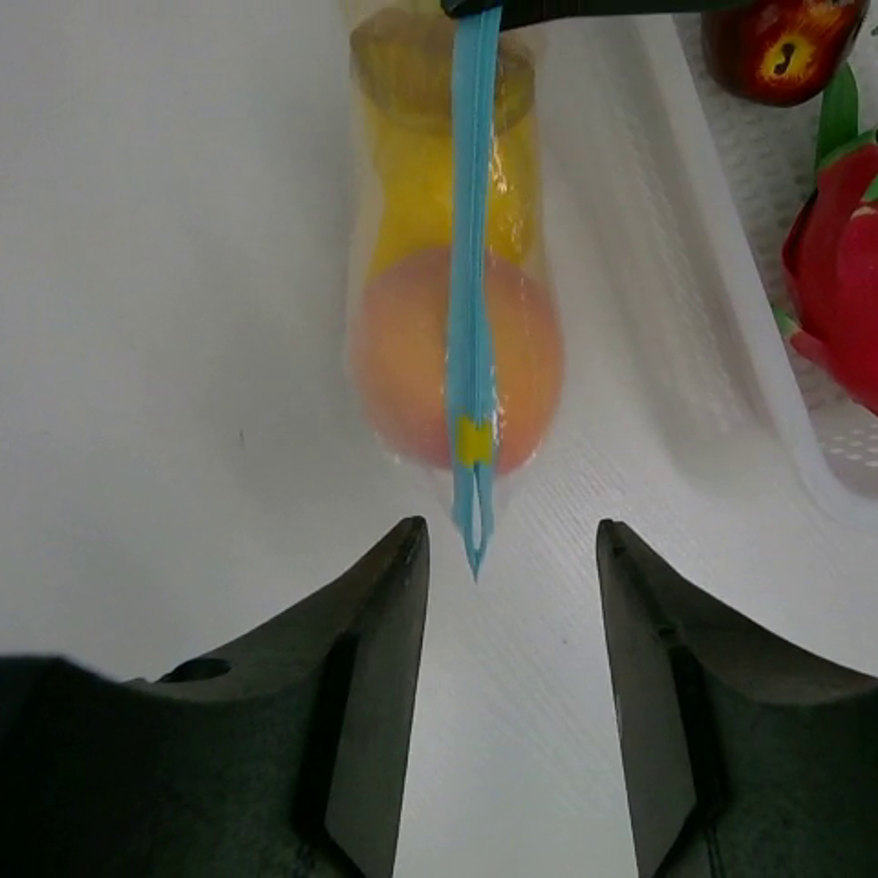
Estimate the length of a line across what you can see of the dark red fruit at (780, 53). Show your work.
True size ≈ 6.0 cm
Edge pixels: (706, 53), (844, 53)
Size in pixels = 844 − 706 = 138 px
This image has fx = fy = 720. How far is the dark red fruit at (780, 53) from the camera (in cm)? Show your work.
Distance = focal length × true size / size in pixels = 720 × 6.0 / 138 = 31.3 cm
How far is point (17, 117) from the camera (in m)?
0.336
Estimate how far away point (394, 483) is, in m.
0.349
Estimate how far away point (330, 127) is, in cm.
35.1
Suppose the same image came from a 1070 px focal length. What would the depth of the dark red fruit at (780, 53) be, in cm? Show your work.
Distance = focal length × true size / size in pixels = 1070 × 6.0 / 138 = 46.5 cm
